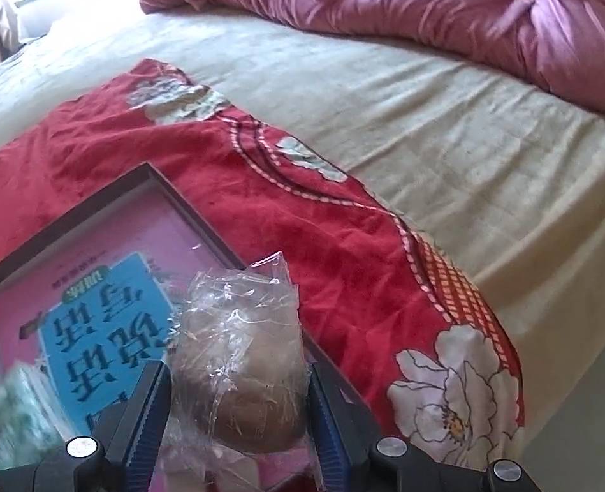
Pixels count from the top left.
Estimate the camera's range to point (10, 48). Approximately 67.9 inches
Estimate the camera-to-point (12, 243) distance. Approximately 14.4 inches
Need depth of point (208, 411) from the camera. Approximately 4.0 inches
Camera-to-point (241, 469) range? Approximately 7.1 inches
